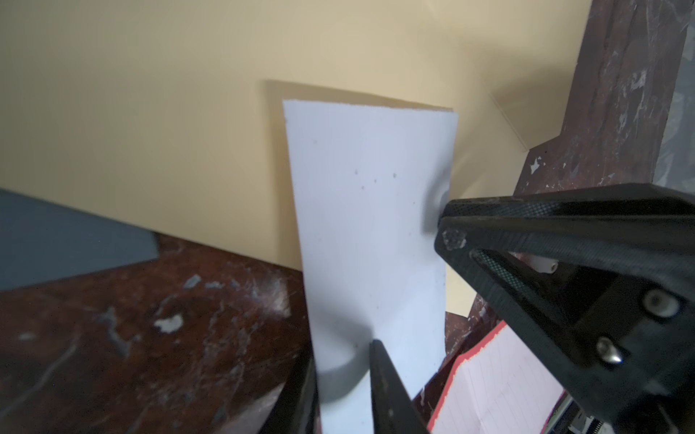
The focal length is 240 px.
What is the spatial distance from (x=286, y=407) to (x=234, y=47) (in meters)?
0.091

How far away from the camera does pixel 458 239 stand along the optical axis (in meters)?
0.100

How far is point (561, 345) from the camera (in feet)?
0.292

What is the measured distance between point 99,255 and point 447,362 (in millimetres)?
176

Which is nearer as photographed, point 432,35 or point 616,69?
point 432,35

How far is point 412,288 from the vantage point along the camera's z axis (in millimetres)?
115

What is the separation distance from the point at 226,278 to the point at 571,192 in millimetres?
140

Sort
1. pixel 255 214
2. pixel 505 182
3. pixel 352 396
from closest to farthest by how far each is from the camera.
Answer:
1. pixel 255 214
2. pixel 352 396
3. pixel 505 182

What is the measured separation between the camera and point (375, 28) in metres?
0.082

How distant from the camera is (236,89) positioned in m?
0.067

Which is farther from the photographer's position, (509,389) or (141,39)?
(509,389)

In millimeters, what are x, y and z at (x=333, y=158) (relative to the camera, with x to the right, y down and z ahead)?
(-4, -17, 76)

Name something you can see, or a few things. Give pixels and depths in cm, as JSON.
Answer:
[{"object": "paper", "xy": [368, 225], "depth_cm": 9.0}]

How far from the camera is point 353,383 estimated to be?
0.318 ft

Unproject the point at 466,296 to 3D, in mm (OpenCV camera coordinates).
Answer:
(74, 47, 151)

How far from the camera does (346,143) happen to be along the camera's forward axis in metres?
0.078

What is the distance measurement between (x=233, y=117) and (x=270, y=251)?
40 mm

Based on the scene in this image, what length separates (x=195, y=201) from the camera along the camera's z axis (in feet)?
0.222
